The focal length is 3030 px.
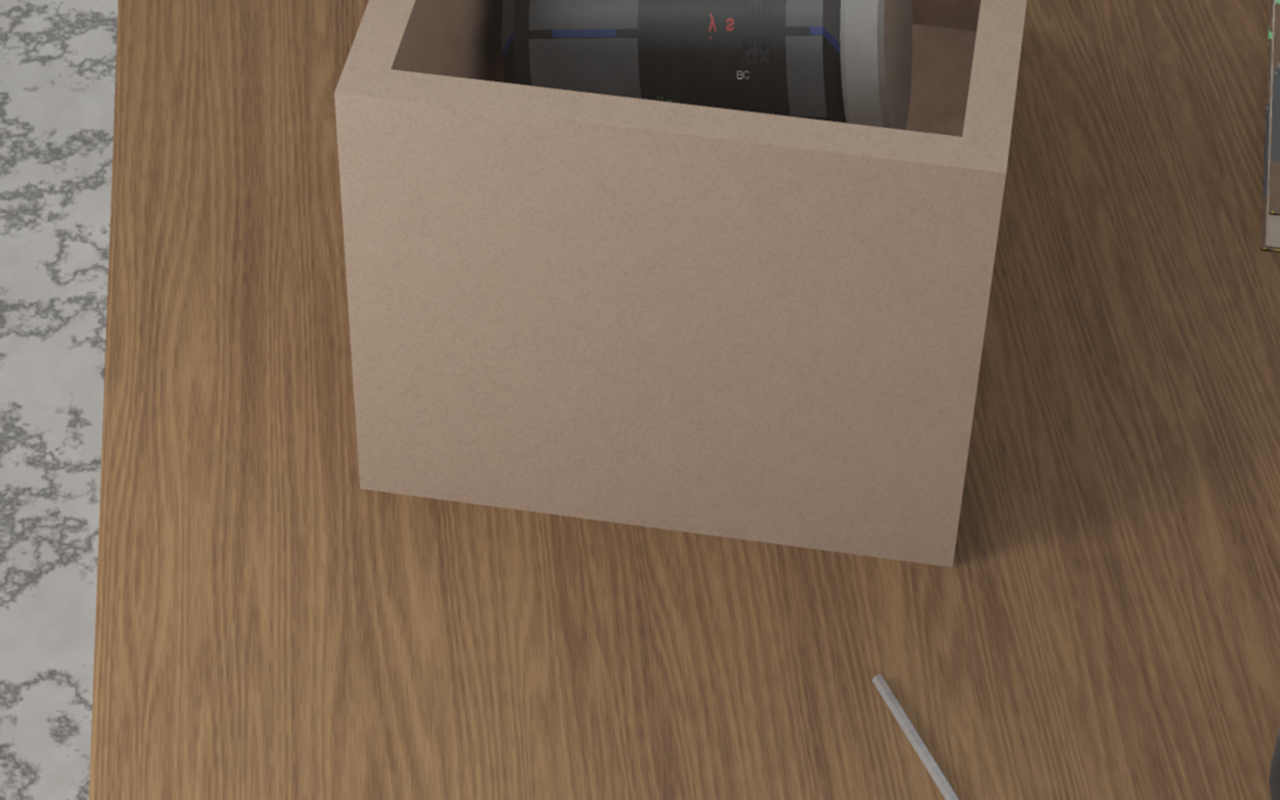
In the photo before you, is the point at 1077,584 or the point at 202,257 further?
the point at 202,257

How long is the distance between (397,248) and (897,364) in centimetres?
15.9

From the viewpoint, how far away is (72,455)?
6.196 feet

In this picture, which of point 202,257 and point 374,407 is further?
point 202,257

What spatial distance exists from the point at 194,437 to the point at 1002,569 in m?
0.278

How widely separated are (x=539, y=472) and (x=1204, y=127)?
327mm

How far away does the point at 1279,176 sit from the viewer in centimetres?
111.7

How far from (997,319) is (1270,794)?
0.226 meters

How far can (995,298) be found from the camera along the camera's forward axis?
43.09 inches

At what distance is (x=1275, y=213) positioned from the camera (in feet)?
3.618

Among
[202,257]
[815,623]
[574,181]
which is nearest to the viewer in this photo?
[574,181]

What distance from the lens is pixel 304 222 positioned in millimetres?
1117

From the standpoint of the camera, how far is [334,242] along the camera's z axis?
3.639 ft

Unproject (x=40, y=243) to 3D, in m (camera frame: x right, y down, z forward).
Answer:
(-0.401, -0.105, 2.029)

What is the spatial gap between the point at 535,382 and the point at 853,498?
0.362 feet

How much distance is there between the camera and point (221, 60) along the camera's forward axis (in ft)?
3.884

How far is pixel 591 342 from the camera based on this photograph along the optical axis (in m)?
0.956

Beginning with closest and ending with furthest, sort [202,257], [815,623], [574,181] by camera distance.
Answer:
[574,181]
[815,623]
[202,257]

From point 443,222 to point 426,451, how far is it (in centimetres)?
10.2

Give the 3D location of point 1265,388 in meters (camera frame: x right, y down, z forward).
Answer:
(0.220, -0.004, 1.064)

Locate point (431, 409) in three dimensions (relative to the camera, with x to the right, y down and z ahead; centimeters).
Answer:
(-6.8, 0.3, 98.8)

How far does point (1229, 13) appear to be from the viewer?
1.218 metres

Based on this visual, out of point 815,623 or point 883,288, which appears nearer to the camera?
point 883,288
